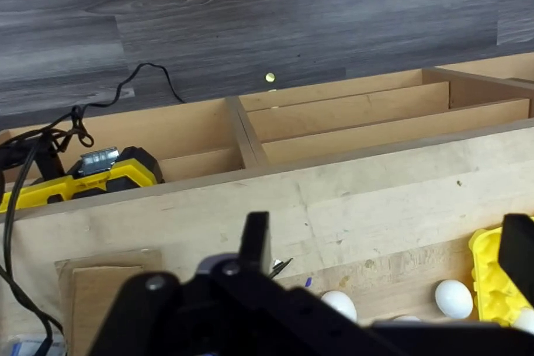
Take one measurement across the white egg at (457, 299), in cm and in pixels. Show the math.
Actual size ~ 4.9 cm
Edge pixels: (435, 299), (472, 299)
Apparent size = 472 - 435 = 37 px
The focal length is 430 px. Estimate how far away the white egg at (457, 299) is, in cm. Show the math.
Distance = focal length * actual size / apparent size = 430 * 4.9 / 37 = 56.9 cm
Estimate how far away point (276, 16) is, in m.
1.296
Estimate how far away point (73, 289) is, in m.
0.439
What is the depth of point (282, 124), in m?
1.008
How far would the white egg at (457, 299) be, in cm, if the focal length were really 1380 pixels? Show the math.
Distance = focal length * actual size / apparent size = 1380 * 4.9 / 37 = 182.8 cm
